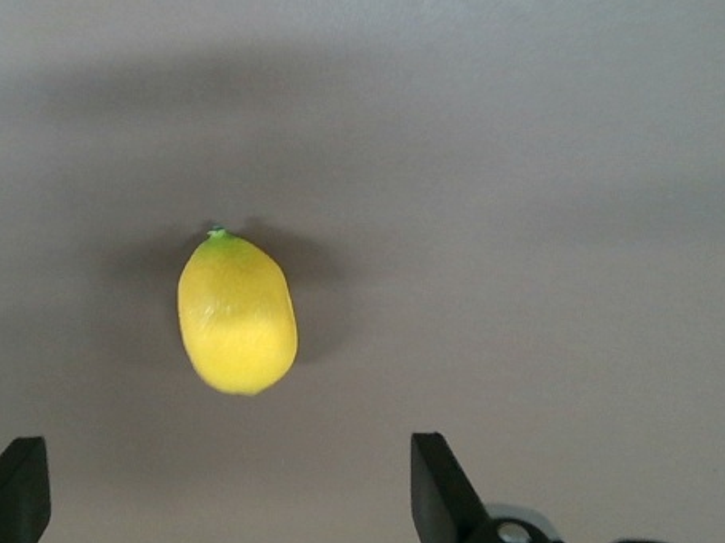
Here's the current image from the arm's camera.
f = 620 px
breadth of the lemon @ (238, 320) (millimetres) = 61
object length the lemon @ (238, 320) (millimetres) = 92
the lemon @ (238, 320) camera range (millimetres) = 318
